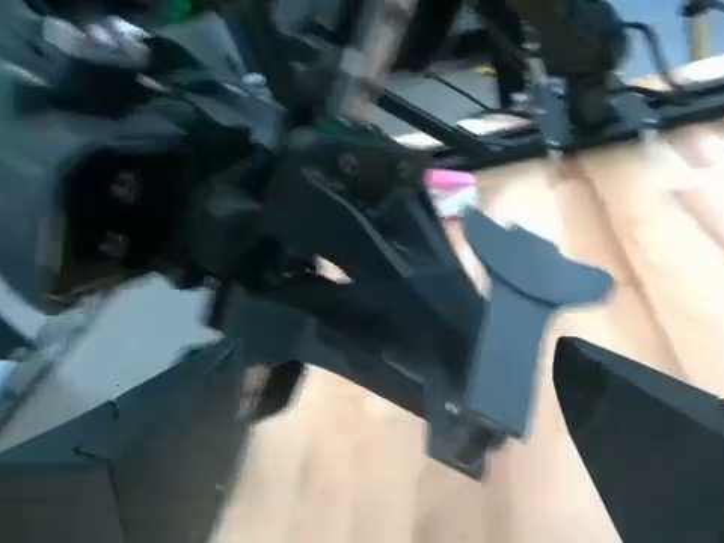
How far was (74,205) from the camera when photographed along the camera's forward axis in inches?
4.64

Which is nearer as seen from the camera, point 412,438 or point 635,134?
point 412,438

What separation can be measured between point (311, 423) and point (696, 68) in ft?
2.344

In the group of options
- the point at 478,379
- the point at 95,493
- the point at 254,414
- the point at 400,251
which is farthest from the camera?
the point at 254,414

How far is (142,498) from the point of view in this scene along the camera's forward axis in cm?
6.4

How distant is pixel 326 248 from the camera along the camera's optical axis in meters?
0.132

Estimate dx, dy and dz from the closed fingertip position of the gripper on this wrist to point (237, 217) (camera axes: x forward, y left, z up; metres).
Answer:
(0.031, 0.045, 0.034)

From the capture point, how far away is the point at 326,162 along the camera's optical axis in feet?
0.412

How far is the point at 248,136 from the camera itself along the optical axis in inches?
5.61

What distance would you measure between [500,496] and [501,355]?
247 millimetres

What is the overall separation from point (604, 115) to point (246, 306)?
609mm

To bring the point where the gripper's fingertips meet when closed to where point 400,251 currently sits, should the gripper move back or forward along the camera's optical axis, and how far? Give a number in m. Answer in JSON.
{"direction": "forward", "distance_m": 0.020}

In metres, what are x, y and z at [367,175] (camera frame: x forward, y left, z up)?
(0.132, -0.001, 0.026)

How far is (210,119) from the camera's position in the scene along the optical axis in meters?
0.138

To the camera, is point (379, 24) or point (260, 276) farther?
point (260, 276)

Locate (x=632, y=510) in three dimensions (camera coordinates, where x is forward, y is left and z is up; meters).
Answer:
(0.082, -0.046, -0.040)

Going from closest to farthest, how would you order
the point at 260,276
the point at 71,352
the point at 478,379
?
1. the point at 478,379
2. the point at 260,276
3. the point at 71,352

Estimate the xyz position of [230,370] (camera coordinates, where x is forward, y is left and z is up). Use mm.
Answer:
(96, 26, -19)

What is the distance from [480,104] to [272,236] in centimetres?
74.6

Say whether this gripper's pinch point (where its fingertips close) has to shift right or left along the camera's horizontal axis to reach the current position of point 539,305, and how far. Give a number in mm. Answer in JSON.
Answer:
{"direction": "right", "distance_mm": 32}

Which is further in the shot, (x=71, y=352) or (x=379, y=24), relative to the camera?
(x=71, y=352)

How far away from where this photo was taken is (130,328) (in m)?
2.416

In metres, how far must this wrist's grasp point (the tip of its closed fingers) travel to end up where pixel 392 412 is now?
0.295

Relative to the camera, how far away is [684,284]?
400 mm

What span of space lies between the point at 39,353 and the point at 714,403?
3.005 meters

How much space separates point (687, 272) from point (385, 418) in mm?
279

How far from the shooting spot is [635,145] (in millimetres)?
588
